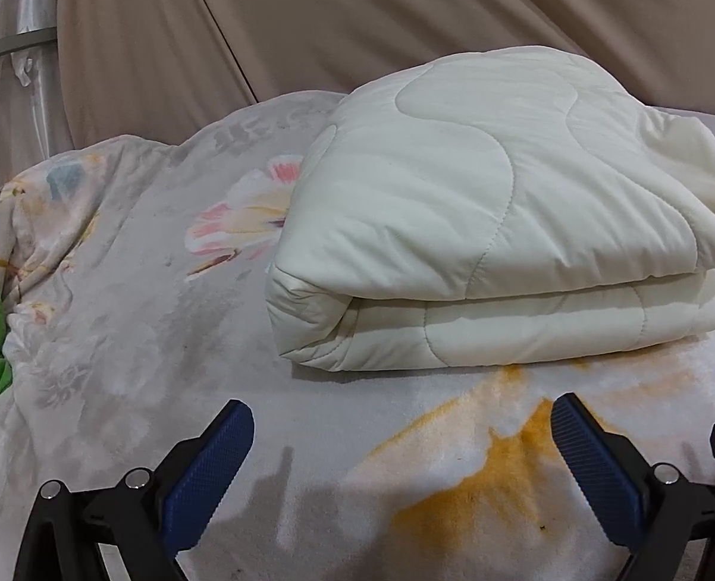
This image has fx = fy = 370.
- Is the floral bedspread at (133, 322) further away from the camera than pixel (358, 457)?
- yes
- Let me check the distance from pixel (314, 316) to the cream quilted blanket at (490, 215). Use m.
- The distance is about 0.076 metres.
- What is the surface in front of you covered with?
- A light grey floral cover
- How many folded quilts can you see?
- I can see one folded quilt.
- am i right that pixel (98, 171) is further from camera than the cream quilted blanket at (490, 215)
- yes
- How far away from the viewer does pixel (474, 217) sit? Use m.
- The depth is 0.120 metres.
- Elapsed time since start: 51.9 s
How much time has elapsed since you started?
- 51.9 seconds have elapsed since the start.
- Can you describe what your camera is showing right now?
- A folded cream quilt with wavy stitching rests on a pale floral cover in front of brown fabric, with my two gripper fingers in the foreground.
